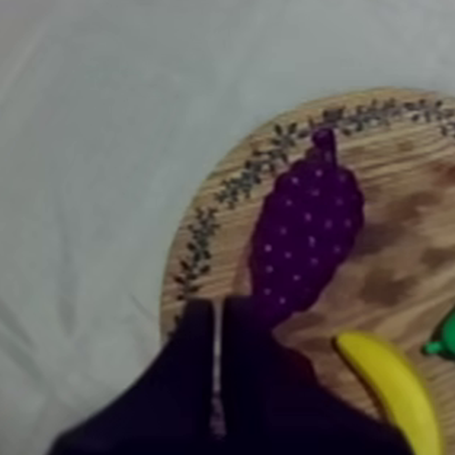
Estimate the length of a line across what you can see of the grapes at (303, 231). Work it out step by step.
Actual size ~ 6.5 cm
Edge pixels: (264, 205), (345, 259)
Apparent size = sqrt((345 - 264)**2 + (259 - 205)**2) = 97 px
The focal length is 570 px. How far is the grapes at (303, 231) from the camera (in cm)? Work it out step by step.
Depth = focal length * actual size / apparent size = 570 * 6.5 / 97 = 38.2 cm
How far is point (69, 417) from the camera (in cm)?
41.8
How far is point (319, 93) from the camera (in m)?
0.43
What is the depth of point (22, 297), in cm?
45.4
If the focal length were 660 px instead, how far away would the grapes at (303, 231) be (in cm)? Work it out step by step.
Depth = focal length * actual size / apparent size = 660 * 6.5 / 97 = 44.2 cm
